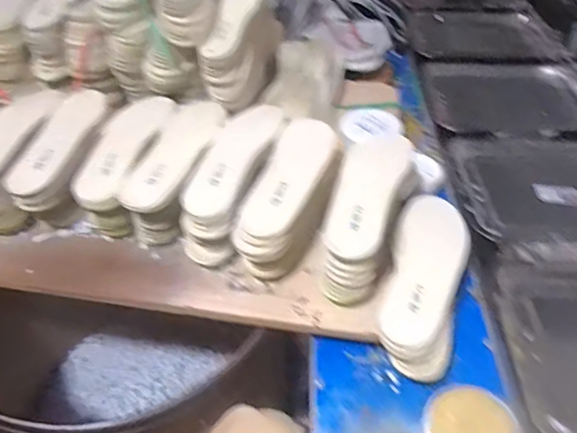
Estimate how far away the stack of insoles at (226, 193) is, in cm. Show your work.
Opposite edges: (261, 105), (198, 264)
Real size ~ 25.1 cm
Apparent size = sqrt((261 - 198)**2 + (264 - 105)**2) = 171 px
Focal length ~ 490 px
Depth = focal length * real size / apparent size = 490 * 25.1 / 171 = 71.9 cm
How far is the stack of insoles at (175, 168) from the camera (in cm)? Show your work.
Opposite edges: (203, 100), (144, 244)
Real size ~ 23.6 cm
Apparent size = sqrt((203 - 144)**2 + (244 - 100)**2) = 156 px
Depth = focal length * real size / apparent size = 490 * 23.6 / 156 = 74.1 cm
